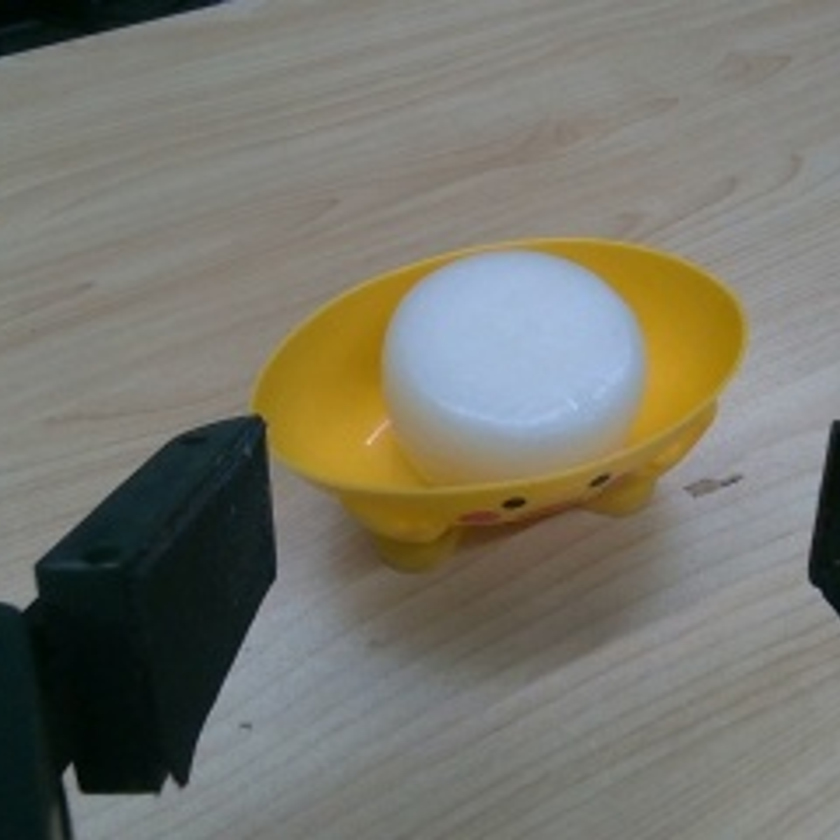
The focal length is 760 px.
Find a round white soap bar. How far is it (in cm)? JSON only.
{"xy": [512, 355], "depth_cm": 17.7}
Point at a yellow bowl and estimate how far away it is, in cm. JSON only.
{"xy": [316, 397], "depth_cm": 20.1}
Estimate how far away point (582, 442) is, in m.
0.173
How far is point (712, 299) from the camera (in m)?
0.203
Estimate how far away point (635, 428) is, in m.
0.195
